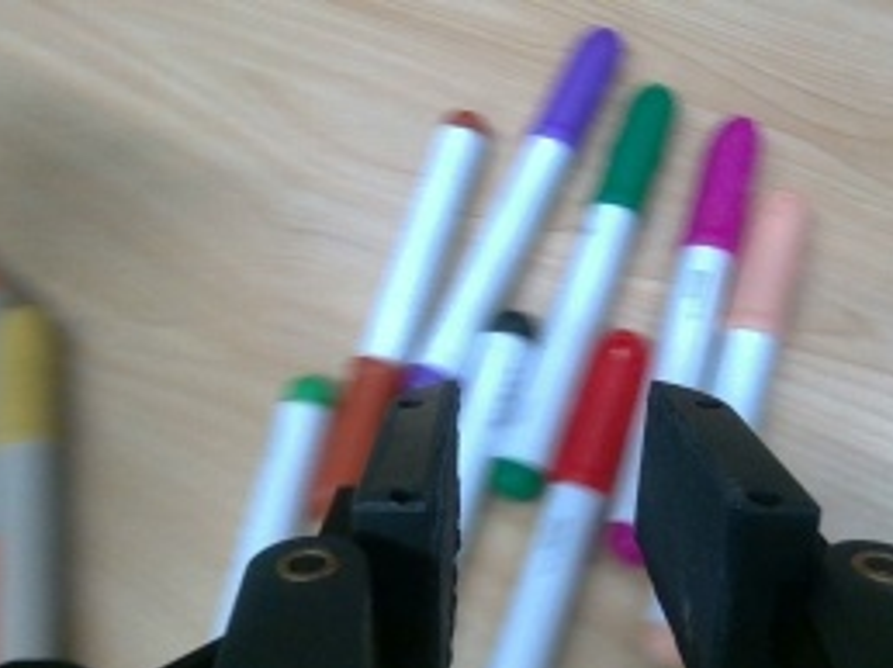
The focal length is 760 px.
Input: To look directly at the pink cap at (x=759, y=309), should a person sharing the camera's viewpoint turn left or right?
Output: right
Input: Should a gripper that must stay clear of the pink cap at (x=759, y=309) avoid moving right from the white marker at (x=302, y=413), as seen by the camera?
Output: yes
Input: If this photo were printed as a transparency, would the white marker at (x=302, y=413) appear on the left or right when viewed face-down?
Output: right
